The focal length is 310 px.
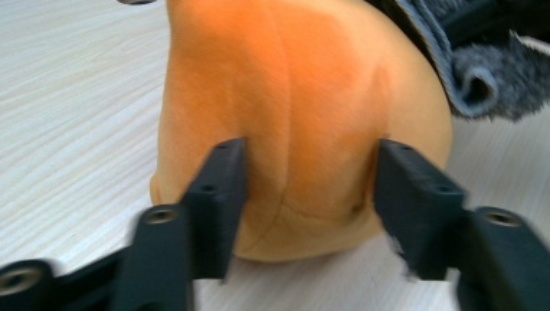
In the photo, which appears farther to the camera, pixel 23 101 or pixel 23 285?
pixel 23 101

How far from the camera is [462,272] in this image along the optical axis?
0.230ft

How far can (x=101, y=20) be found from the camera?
1.016ft

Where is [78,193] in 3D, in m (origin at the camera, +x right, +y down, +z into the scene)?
(-0.114, 0.022, 0.184)

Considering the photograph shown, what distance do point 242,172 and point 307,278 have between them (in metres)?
0.089

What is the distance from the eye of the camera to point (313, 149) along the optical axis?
3.82 inches

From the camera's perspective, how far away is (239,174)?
9.1 centimetres

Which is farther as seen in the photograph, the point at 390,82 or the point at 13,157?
the point at 13,157

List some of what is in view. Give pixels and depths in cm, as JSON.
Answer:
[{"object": "orange plush", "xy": [295, 105], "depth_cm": 11.2}]

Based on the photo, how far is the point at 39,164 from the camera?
0.642 feet

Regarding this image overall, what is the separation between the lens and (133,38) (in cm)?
29.2

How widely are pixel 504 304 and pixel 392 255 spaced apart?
0.404 ft

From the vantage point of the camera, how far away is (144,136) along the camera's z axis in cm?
21.5

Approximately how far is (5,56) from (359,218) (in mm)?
315

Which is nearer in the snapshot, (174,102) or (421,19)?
(174,102)

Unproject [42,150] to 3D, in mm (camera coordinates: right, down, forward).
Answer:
(-149, -3, 203)

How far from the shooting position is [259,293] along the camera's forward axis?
0.153 meters

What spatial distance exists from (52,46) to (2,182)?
147 mm
